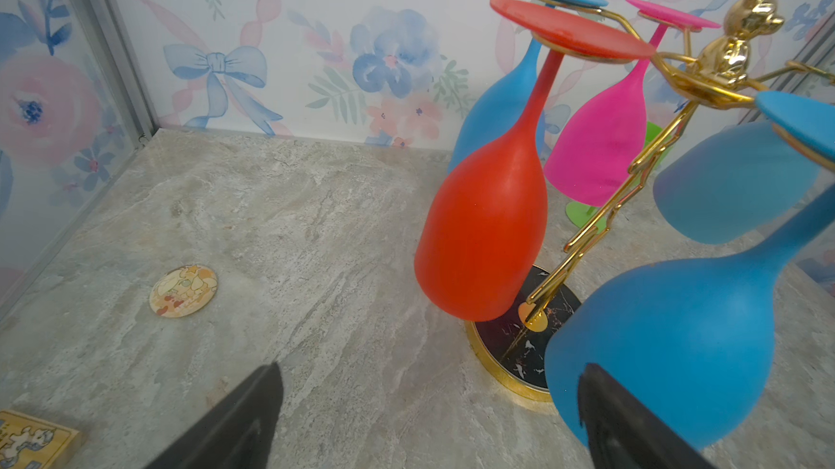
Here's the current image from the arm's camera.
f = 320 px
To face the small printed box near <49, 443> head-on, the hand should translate 0.27 m to the left and 0.16 m down.
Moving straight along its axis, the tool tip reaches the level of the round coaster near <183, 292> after 0.20 m.
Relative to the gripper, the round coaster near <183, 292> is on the left.
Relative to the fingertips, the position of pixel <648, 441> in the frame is lower.
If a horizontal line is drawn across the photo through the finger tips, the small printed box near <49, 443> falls below it.
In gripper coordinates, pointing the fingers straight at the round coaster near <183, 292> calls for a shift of 0.25 m to the left and 0.14 m down.
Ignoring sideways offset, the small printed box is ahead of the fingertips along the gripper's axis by 0.07 m.
